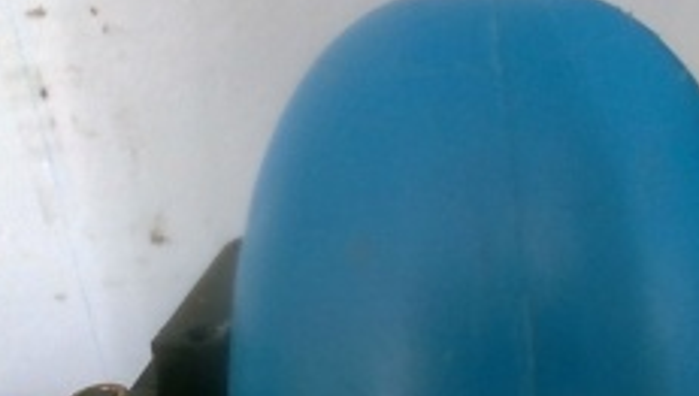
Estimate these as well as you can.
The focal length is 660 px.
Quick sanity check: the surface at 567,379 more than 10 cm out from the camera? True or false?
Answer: False
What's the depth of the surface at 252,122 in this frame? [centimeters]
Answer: 28.7 cm
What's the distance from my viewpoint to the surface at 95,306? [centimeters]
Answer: 31.7 cm
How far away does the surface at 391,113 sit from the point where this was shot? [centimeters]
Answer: 7.3 cm
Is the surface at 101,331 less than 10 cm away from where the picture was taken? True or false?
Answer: False
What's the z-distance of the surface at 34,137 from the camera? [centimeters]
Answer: 29.7 cm
